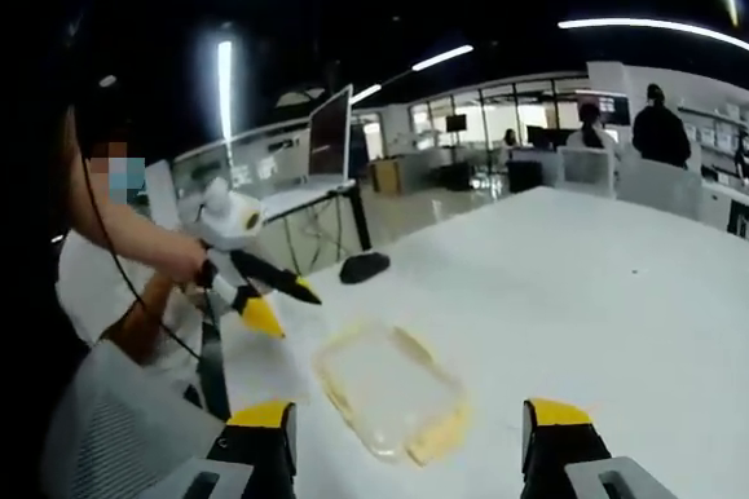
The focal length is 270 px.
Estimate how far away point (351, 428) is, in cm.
22.4
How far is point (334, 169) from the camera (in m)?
0.650
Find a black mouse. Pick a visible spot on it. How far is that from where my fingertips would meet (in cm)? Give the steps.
Where the fingertips would meet: pixel (429, 386), depth ≈ 12.8 cm
Black mouse: pixel (360, 266), depth ≈ 49.6 cm
Forward = object depth − fingertip depth = 49.6 − 12.8 = 36.8 cm
Right of the fingertips ≈ -9.7 cm
Down from the fingertips ≈ -7.0 cm
Distance = √(forward² + right² + down²) = √(36.8² + (-9.7)² + (-7.0)²) = 38.7 cm
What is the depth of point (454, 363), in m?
0.282
